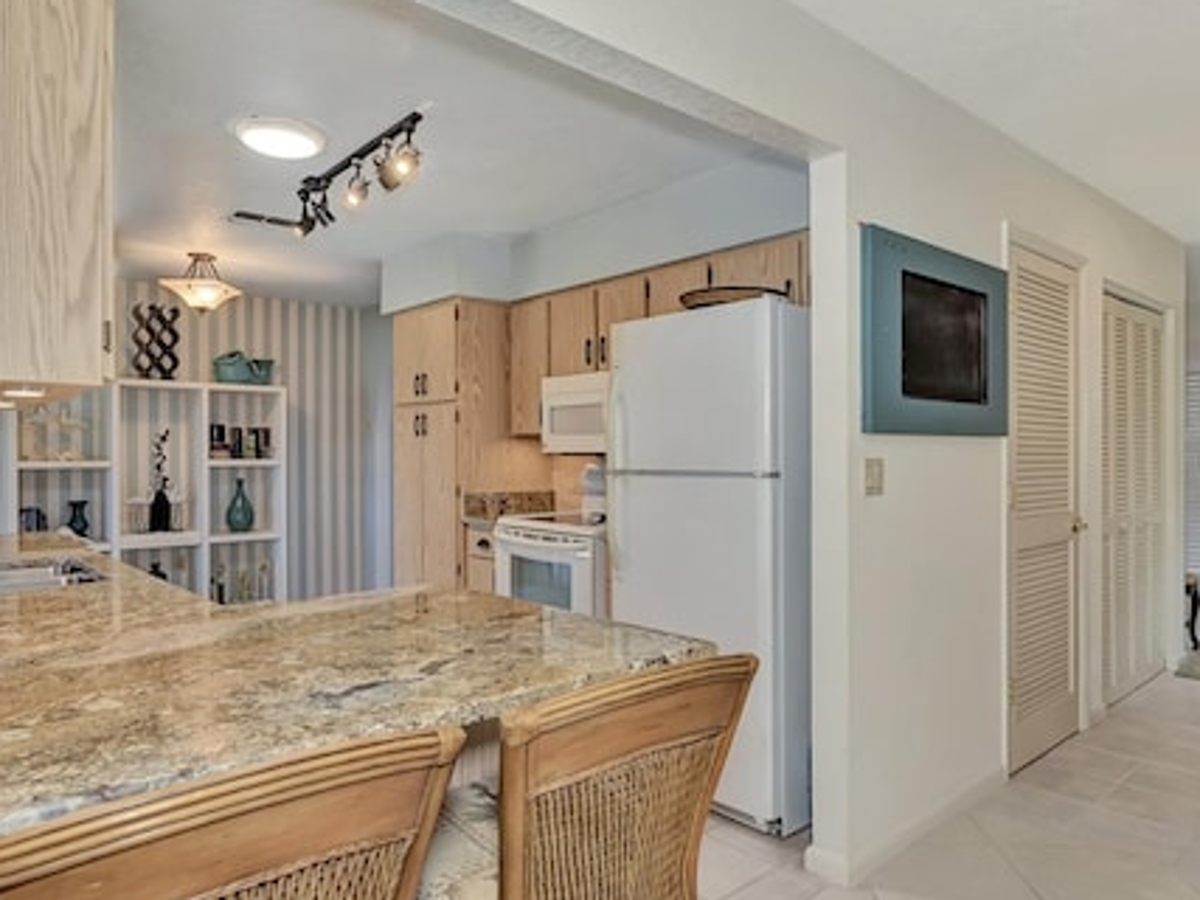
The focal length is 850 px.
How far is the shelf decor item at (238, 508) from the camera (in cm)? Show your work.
Edges: (240, 476), (240, 533)
Physical size ≈ 36.1 cm
Size in the image = 533 − 476 = 57 px
Distance from the camera = focal length × physical size ÷ size in the image = 850 × 36.1 ÷ 57 = 538.3 cm
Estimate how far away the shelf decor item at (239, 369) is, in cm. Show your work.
Edges: (212, 365), (273, 370)
Physical size ≈ 39.0 cm
Size in the image = √((273 − 212)² + (370 − 365)²) = 61 px
Distance from the camera = focal length × physical size ÷ size in the image = 850 × 39.0 ÷ 61 = 543.4 cm
